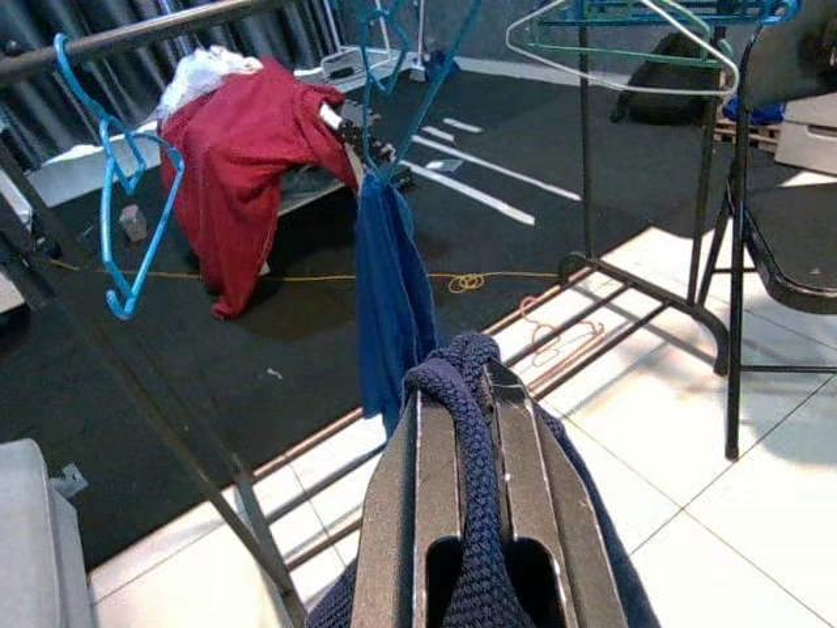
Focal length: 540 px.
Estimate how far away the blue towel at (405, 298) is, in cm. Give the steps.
Real size ≈ 10.8 cm
Edges: (357, 300), (432, 298)
Size in the image = √((432 - 357)² + (300 - 298)²) = 75 px
Distance = focal length · real size / size in the image = 540 · 10.8 / 75 = 77.8 cm
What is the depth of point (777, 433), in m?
1.063
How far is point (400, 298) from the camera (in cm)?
72.8
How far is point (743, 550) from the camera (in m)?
0.903
